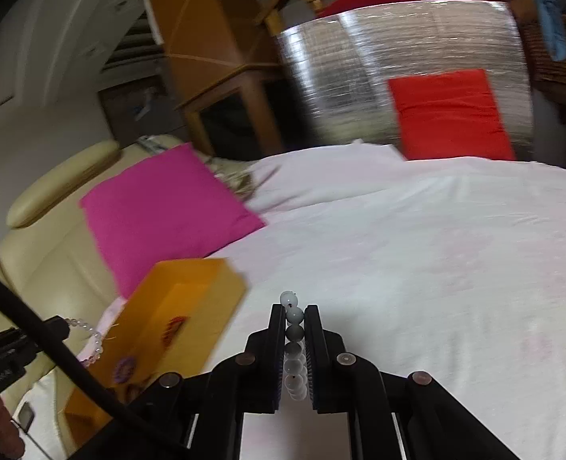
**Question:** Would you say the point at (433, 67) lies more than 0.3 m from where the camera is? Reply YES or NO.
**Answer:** YES.

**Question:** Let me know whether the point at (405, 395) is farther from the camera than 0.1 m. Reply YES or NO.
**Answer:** NO.

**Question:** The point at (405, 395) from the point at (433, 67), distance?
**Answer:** My estimate is 1.001 m.

